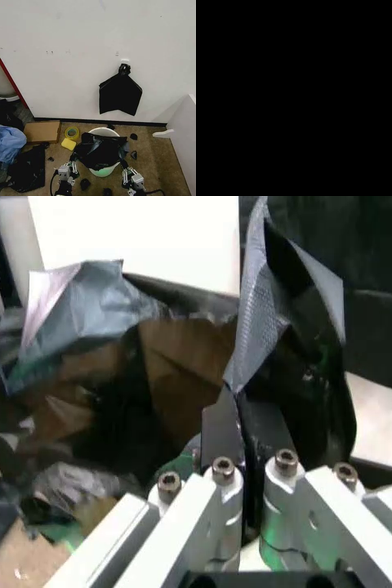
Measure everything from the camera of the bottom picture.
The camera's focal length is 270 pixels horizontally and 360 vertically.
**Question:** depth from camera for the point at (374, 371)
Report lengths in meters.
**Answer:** 0.464 meters

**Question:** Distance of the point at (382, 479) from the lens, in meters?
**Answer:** 0.551 meters

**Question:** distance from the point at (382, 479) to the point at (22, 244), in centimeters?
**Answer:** 115.6 centimeters

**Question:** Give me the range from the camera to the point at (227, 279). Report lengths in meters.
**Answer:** 0.549 meters

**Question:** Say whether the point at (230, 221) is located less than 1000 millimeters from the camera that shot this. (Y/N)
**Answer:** Y

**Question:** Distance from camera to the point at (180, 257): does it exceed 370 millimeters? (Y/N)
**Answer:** Y

